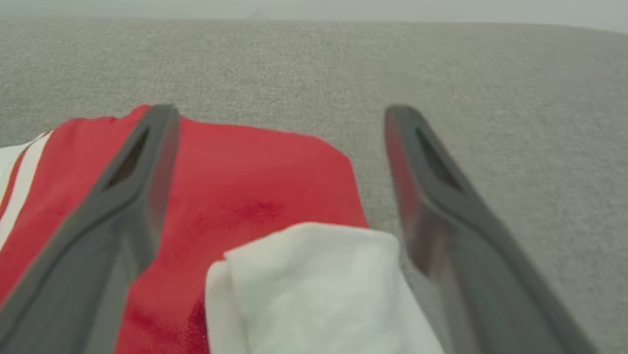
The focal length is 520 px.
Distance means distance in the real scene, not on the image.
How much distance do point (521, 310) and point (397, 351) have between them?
0.095m

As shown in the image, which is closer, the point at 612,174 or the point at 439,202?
the point at 439,202

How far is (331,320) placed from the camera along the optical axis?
0.153m

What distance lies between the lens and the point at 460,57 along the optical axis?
0.363 m

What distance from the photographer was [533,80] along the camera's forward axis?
34.6cm

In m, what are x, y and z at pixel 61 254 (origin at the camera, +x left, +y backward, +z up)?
(0.036, -0.074, -0.011)

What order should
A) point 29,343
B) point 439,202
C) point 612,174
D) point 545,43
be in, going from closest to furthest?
point 29,343 → point 439,202 → point 612,174 → point 545,43

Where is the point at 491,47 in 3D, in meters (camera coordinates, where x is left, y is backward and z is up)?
(-0.129, -0.376, 0.094)

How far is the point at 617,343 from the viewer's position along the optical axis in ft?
0.694

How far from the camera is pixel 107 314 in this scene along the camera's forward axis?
0.076 metres

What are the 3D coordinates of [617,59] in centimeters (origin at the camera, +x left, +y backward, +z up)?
(-21.9, -37.8, 8.5)

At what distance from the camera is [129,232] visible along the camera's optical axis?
8.3 cm

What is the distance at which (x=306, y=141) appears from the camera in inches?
8.37

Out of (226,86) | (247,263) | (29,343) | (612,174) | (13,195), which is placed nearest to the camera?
(29,343)

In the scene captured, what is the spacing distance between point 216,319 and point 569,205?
0.189 meters

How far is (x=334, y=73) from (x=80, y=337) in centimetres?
28.0

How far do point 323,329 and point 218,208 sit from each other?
0.181 feet

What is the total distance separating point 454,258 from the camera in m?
0.079

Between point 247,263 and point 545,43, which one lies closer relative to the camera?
point 247,263

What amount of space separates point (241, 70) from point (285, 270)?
0.204 m

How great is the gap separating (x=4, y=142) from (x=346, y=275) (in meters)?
0.206

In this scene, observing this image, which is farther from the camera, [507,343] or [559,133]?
[559,133]

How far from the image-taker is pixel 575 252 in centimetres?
24.2
